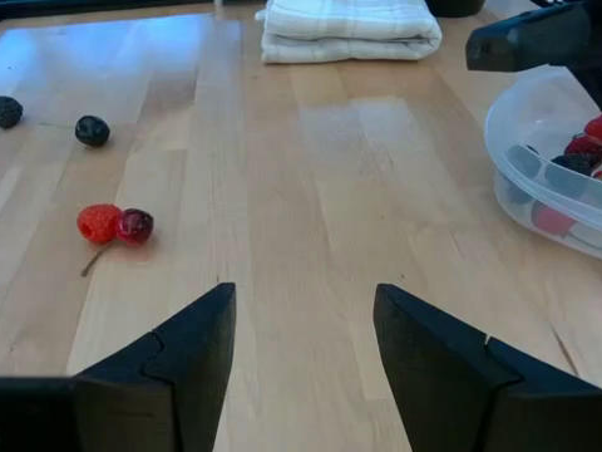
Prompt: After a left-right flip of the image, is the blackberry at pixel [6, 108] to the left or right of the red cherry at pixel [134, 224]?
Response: Right

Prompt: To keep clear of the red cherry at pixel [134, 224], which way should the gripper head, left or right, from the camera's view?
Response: Right

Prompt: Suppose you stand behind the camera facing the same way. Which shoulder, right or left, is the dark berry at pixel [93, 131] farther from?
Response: Right

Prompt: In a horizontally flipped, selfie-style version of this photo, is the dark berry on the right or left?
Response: Right

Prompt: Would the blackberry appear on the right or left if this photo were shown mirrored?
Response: Right

